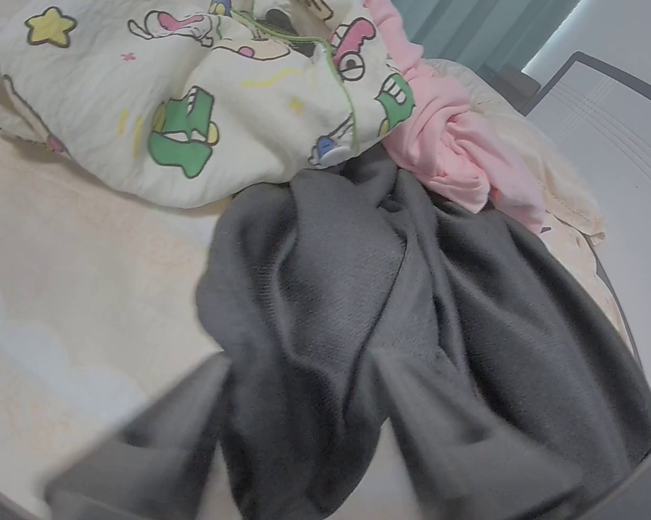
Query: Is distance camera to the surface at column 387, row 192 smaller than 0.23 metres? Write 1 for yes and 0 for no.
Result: 1
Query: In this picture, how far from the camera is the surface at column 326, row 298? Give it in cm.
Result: Maybe 10.4 centimetres.
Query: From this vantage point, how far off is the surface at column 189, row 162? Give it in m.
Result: I'd say 0.106 metres.
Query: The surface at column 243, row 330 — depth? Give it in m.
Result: 0.091 metres from the camera.
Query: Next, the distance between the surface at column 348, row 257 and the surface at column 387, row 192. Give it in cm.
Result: Roughly 5.9 centimetres.
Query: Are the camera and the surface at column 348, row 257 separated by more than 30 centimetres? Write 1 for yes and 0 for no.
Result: 0
